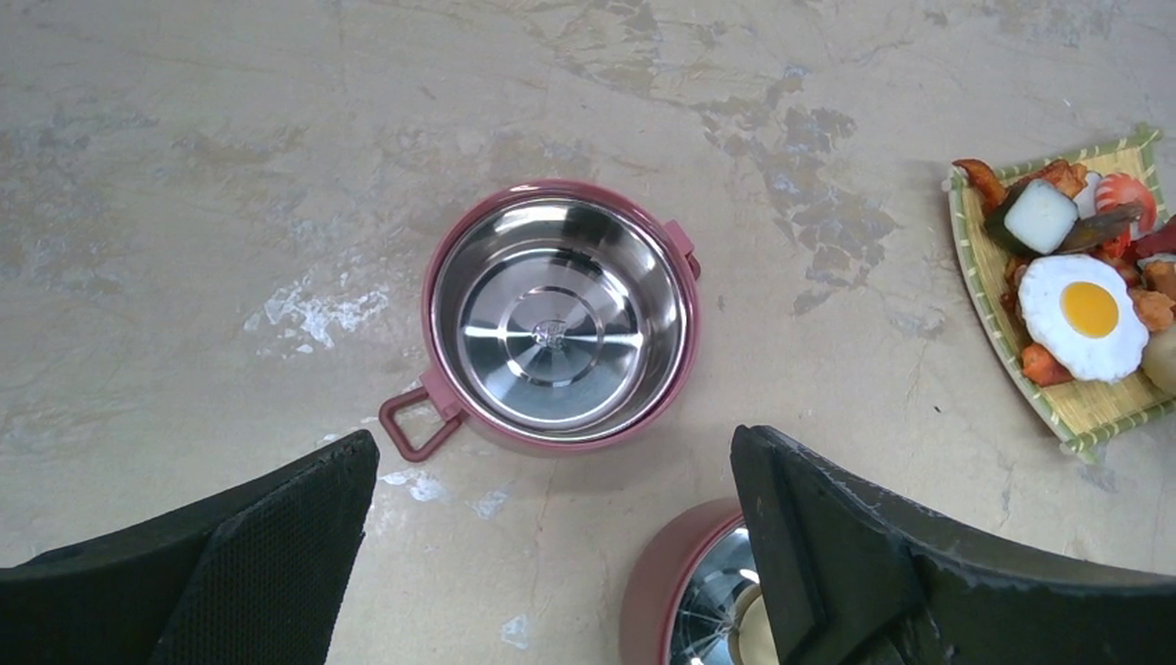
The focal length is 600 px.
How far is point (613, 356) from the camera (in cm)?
36.7
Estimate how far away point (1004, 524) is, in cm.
39.5
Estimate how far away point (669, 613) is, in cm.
24.9
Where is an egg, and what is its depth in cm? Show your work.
Position in the image: (1083, 324)
Opposite edges: (1053, 256), (1110, 381)
Size in the image = √((1110 - 1053)² + (381 - 256)²) = 137 px
Physical size ≈ 9.0 cm
Depth = focal length × physical size / size in the image = 600 × 9.0 / 137 = 39.4 cm
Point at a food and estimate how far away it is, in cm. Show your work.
Position in the image: (1031, 222)
Opposite edges: (1006, 198), (1061, 242)
Size in the image = √((1061 - 1006)² + (242 - 198)²) = 70 px
Physical size ≈ 4.8 cm
Depth = focal length × physical size / size in the image = 600 × 4.8 / 70 = 41.1 cm
